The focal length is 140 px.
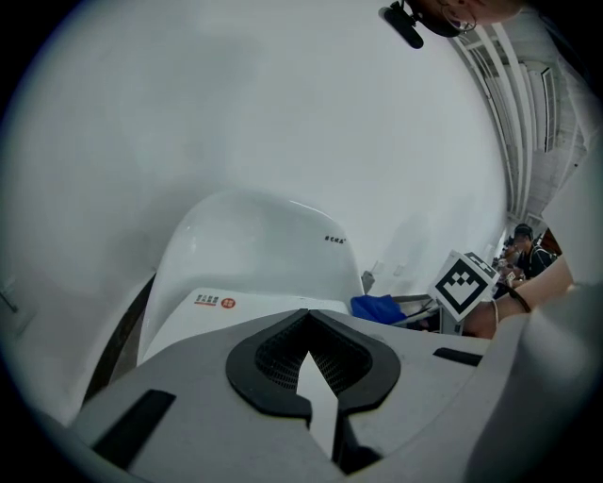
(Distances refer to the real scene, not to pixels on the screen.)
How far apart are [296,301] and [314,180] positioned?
0.452 m

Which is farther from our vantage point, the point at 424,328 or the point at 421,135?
the point at 421,135

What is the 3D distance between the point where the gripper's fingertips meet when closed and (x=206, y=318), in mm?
171

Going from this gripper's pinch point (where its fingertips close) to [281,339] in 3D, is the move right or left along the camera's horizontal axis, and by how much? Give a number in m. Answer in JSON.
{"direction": "left", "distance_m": 0.022}

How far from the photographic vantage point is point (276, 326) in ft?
0.253

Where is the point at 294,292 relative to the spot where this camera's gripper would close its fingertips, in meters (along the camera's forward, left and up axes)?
(0.194, 0.033, -0.062)

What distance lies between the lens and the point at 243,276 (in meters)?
0.259

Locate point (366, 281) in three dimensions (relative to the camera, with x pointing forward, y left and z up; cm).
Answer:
(62.5, -28.2, -19.2)

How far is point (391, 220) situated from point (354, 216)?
25.5cm

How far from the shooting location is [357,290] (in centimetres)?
31.3

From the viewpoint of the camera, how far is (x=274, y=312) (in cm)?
22.0

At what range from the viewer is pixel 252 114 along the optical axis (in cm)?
37.3

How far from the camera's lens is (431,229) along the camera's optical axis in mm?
868

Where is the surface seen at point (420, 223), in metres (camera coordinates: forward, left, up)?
(0.804, -0.772, 0.119)

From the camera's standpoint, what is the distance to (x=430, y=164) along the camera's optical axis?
0.630 m

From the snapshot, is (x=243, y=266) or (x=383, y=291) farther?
(x=383, y=291)

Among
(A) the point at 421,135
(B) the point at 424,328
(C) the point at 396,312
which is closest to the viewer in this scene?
(B) the point at 424,328

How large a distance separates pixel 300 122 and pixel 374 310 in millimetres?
614

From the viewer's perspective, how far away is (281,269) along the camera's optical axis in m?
0.291

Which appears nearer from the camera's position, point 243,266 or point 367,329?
point 367,329

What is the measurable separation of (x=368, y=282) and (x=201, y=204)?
67.6 cm

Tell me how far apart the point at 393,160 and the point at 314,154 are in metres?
0.404

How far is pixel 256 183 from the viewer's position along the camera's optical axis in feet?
1.594

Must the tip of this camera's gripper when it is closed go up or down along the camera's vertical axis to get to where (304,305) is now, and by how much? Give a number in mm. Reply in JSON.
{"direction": "down", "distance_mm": 70}

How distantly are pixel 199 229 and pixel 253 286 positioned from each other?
146mm

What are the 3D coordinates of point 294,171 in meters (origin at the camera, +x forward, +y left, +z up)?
(0.501, 0.043, 0.260)

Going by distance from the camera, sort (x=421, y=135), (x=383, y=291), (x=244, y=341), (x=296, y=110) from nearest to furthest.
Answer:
(x=244, y=341) → (x=296, y=110) → (x=421, y=135) → (x=383, y=291)
